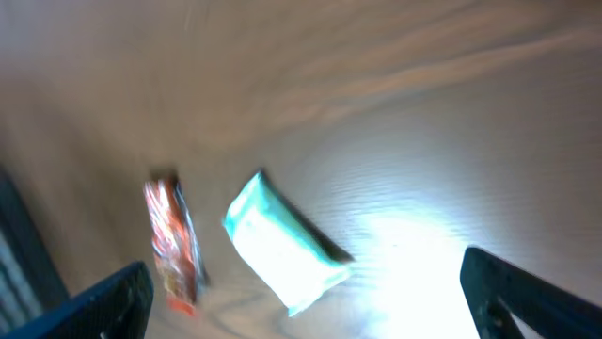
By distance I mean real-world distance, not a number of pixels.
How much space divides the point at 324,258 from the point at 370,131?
0.13 metres

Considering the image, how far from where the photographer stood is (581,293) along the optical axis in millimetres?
229

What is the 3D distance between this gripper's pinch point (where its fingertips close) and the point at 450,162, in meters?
0.19

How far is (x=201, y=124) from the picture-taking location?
1.082 ft

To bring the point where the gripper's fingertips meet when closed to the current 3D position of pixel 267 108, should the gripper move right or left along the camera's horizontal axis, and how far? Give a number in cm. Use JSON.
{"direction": "left", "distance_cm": 2.9}

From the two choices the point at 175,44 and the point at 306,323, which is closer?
the point at 175,44

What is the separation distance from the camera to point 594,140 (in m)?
0.20

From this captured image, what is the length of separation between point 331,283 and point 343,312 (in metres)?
0.04

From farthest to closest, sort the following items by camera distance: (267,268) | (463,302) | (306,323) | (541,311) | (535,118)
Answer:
(306,323) → (267,268) → (463,302) → (535,118) → (541,311)

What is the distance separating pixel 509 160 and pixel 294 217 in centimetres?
19.1

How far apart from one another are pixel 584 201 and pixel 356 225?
0.17m

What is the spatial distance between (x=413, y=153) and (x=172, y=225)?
27.6 centimetres

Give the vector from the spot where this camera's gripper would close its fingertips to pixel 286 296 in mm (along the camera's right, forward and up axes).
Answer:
(-12, 223, -99)

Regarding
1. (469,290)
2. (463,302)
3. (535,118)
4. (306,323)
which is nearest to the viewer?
(469,290)

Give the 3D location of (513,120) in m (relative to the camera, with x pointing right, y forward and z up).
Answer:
(0.155, 0.218, 0.035)

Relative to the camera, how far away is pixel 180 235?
0.37m

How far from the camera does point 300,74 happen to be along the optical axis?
27.2 cm

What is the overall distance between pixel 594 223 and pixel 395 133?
0.15 meters

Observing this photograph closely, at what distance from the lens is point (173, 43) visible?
1.042 feet

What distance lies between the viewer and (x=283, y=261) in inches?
11.68

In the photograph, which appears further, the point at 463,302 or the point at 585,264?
the point at 463,302

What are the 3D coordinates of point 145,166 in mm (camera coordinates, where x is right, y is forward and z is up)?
(-192, 381, 3)

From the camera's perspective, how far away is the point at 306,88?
0.27m

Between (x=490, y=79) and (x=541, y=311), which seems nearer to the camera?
(x=541, y=311)

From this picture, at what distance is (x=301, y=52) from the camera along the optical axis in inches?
10.51

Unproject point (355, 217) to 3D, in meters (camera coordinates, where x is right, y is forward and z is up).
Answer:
(0.053, 0.286, -0.046)

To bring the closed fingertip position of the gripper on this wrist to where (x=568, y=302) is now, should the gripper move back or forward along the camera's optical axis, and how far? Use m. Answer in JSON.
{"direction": "back", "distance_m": 0.033}
